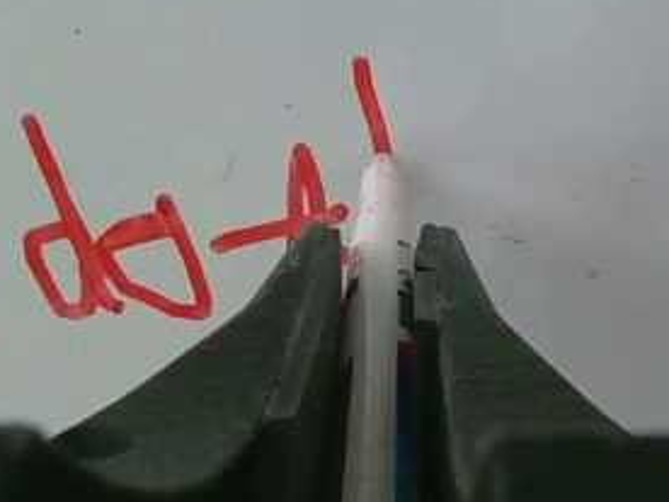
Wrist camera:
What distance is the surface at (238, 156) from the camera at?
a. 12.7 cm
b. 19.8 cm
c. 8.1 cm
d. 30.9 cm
b. 19.8 cm
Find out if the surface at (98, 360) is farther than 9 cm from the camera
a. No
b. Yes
b. Yes
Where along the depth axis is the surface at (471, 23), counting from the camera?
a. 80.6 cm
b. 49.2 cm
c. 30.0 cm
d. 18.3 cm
d. 18.3 cm
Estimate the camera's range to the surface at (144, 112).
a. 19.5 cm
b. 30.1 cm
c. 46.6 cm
a. 19.5 cm
